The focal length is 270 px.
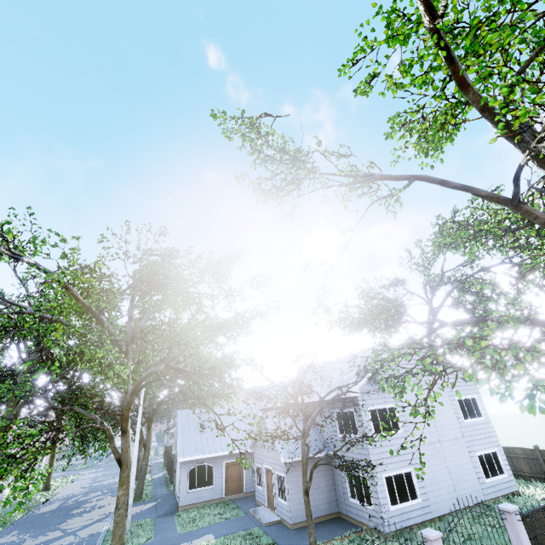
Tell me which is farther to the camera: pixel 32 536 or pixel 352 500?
pixel 32 536

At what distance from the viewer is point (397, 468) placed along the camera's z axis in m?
13.9

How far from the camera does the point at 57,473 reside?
45.2 metres

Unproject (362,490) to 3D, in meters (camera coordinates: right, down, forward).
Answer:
(4.63, 11.20, 14.03)

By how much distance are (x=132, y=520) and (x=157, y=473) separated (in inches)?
771

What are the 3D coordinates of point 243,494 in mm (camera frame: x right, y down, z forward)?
(-2257, 17044, 20938)

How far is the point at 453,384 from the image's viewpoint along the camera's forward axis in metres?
5.38

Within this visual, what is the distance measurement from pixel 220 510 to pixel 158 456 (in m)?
43.5

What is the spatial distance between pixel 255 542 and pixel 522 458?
18.3m

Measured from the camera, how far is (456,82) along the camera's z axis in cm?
645

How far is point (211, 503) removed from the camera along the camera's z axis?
20.0 metres

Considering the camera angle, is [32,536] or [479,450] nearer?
[479,450]

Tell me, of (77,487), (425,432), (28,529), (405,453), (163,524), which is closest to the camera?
(405,453)

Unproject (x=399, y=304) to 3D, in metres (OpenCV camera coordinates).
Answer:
(17.01, 4.27, 36.41)

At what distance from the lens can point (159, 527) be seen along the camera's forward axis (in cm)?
1691

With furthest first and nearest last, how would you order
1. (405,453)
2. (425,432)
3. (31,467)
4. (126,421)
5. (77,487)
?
(77,487) > (425,432) > (405,453) > (126,421) > (31,467)

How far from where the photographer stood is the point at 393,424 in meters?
15.0

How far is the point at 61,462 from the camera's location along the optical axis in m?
52.2

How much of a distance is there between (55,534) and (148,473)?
1993 centimetres

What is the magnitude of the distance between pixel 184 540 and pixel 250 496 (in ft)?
23.7

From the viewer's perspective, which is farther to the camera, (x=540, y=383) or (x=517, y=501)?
(x=517, y=501)

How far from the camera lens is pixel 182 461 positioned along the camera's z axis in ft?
66.0

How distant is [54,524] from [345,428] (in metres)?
22.4
